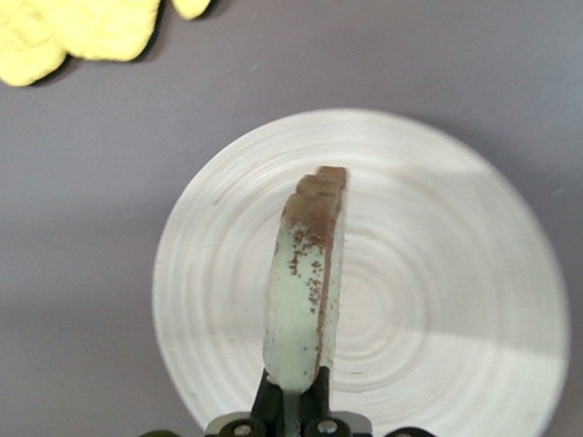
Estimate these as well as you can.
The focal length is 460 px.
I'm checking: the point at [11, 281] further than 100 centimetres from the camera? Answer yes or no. No
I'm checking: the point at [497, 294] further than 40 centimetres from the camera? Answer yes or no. No
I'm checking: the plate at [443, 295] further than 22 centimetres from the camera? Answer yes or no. Yes
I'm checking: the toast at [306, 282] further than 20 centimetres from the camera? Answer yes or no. No
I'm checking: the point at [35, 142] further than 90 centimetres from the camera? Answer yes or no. No
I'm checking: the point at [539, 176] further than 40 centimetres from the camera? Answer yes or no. No
